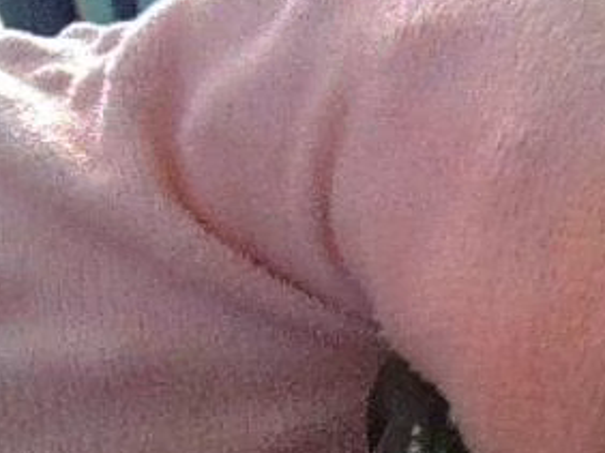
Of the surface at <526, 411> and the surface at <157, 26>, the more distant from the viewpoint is the surface at <157, 26>.
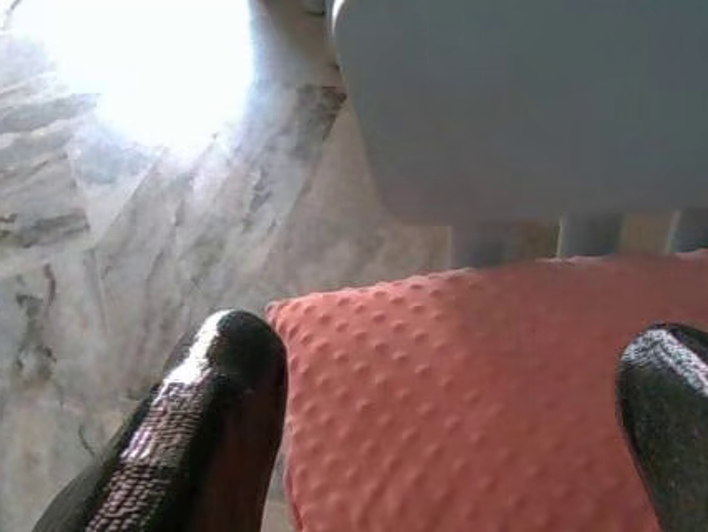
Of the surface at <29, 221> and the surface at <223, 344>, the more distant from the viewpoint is the surface at <29, 221>.
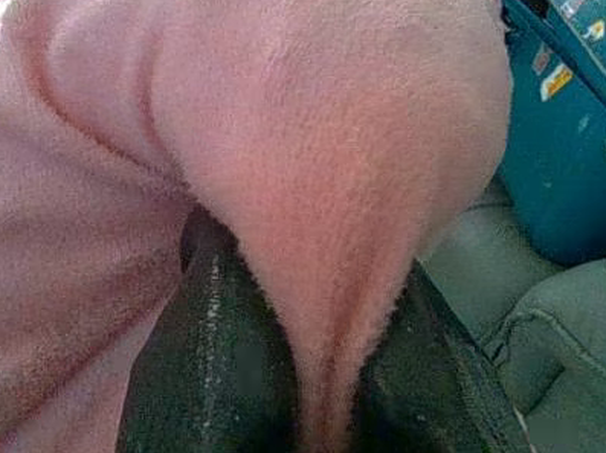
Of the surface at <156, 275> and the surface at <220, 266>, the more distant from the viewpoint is the surface at <156, 275>.
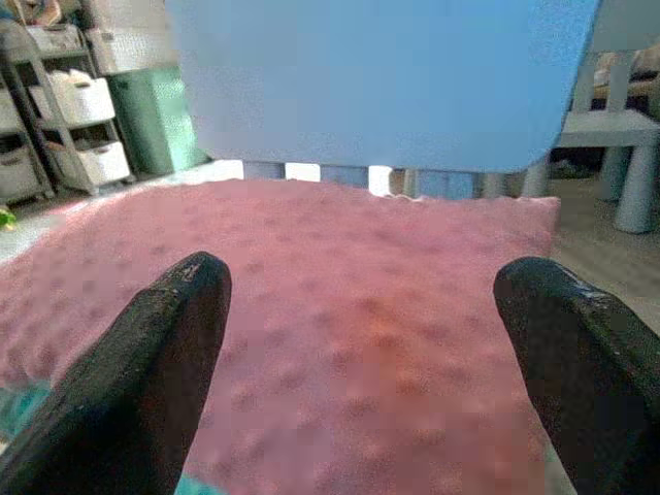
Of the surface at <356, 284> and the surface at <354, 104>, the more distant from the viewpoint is the surface at <354, 104>.
